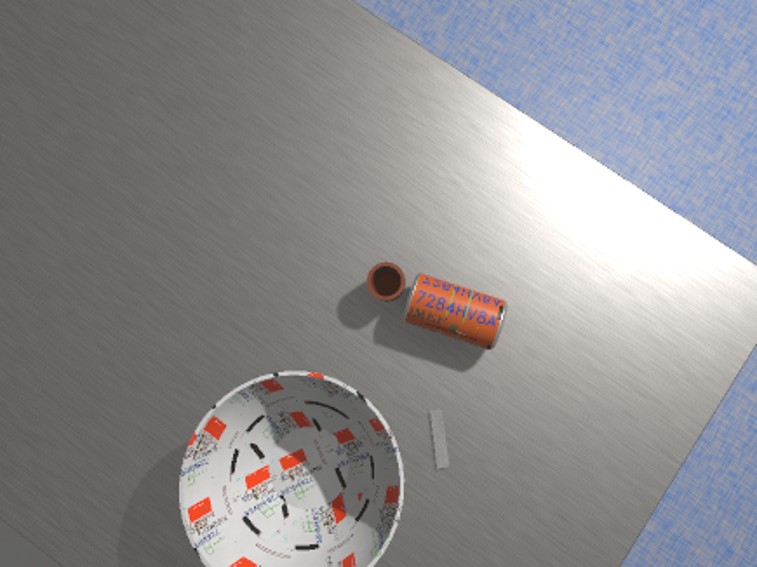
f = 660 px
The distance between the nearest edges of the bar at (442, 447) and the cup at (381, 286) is 15.0cm.
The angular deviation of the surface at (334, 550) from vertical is 33 deg.
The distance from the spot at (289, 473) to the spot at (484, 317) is 32.1cm.
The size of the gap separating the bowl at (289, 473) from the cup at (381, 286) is 11.9cm.
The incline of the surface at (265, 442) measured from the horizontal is 50 deg.
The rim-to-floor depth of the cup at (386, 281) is 5.2cm.
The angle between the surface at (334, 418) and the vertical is 38 deg.
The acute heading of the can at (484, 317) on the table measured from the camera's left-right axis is 18 deg.
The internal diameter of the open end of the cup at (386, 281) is 3.8cm.
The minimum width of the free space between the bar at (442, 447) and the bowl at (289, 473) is 8.4cm.
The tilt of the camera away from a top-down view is 7 deg.
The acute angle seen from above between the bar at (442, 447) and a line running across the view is 83 deg.
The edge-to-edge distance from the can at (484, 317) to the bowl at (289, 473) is 11.6cm.
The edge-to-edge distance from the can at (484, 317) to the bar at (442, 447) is 9.4cm.
